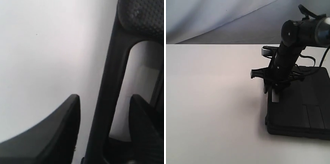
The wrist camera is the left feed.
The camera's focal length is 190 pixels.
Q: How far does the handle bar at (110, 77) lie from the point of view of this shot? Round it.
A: Approximately 13 centimetres
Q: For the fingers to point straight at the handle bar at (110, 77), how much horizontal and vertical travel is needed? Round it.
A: 0 centimetres to the right and 2 centimetres up
